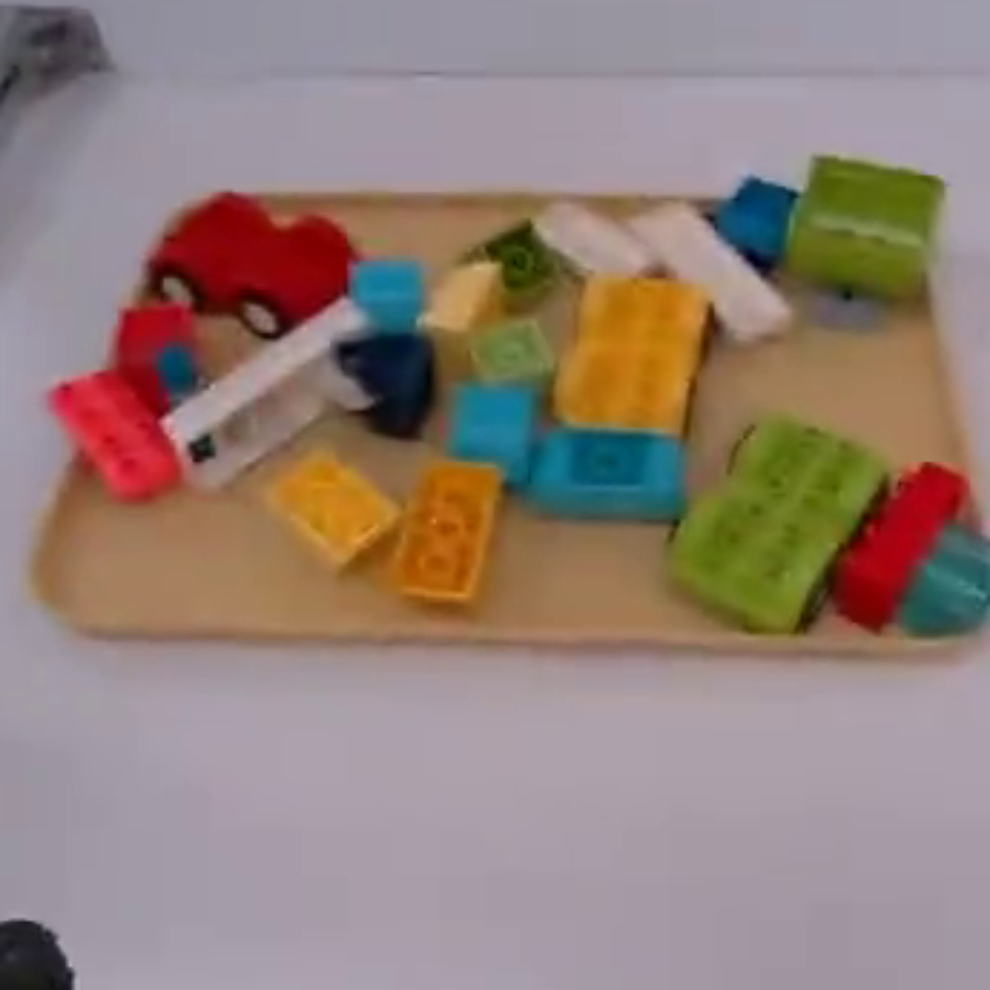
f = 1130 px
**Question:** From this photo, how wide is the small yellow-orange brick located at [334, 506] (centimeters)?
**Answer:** 3.6 cm.

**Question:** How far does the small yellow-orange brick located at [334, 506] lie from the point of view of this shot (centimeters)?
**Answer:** 44.5 cm.

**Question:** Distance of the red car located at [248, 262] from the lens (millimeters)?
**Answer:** 523 mm.

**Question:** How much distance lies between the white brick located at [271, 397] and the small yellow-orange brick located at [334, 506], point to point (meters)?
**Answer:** 0.063 m.

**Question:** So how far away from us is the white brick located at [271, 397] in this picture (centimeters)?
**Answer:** 47.2 cm.

